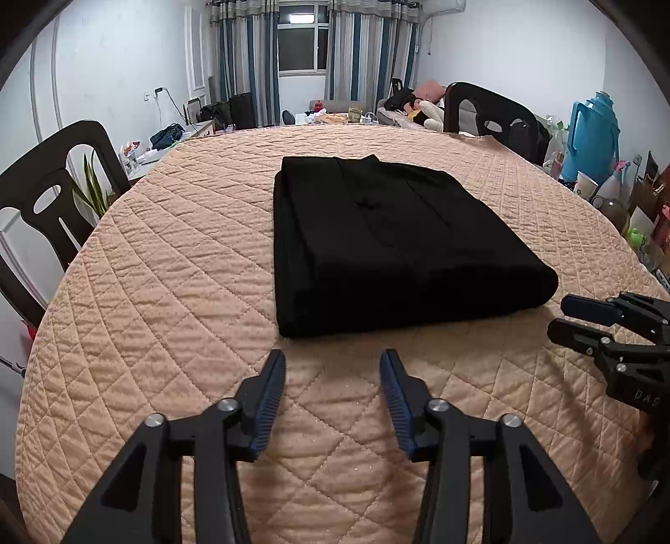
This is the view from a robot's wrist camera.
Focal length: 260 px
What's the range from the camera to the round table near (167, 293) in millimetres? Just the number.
162
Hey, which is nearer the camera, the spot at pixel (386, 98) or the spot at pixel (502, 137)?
spot at pixel (502, 137)
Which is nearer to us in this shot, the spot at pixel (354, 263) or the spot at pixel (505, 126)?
spot at pixel (354, 263)
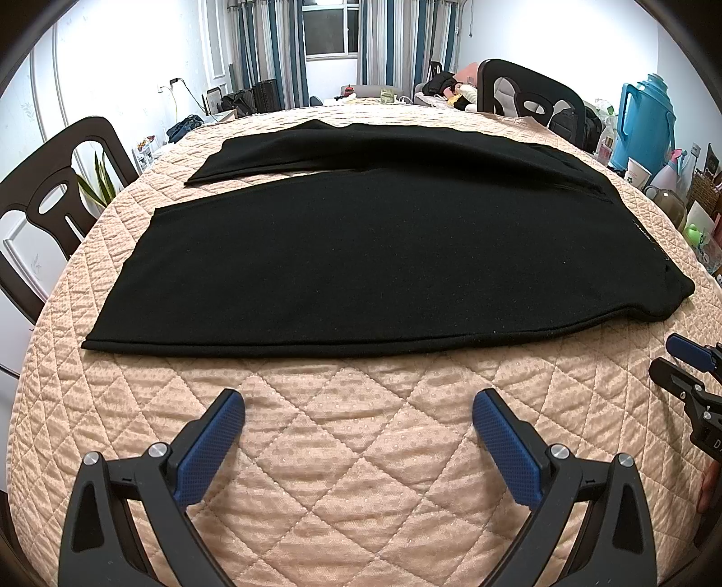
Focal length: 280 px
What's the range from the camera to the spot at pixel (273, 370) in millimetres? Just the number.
120
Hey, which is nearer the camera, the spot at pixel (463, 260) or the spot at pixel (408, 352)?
spot at pixel (408, 352)
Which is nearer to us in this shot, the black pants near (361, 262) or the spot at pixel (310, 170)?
black pants near (361, 262)
